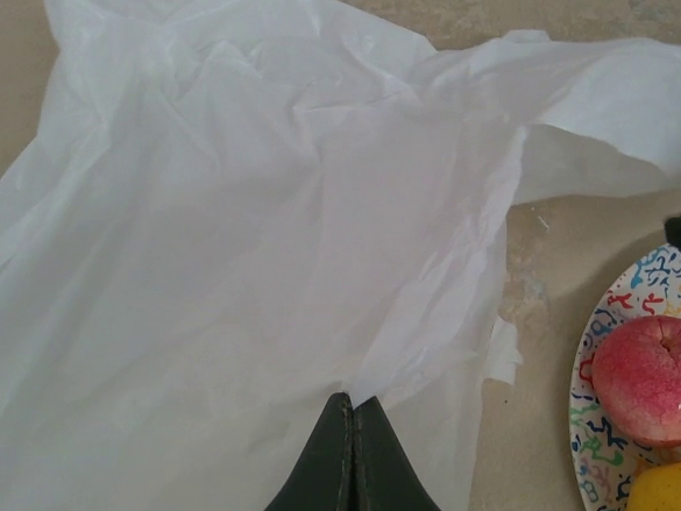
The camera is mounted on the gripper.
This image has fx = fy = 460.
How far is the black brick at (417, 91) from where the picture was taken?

I'd need a view that shows the black brick, and this one doesn't.

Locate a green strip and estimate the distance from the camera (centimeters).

I don't see any green strip in this image.

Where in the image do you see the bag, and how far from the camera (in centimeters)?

(247, 238), 27.4 centimetres

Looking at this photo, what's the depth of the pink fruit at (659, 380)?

Approx. 19.9 centimetres

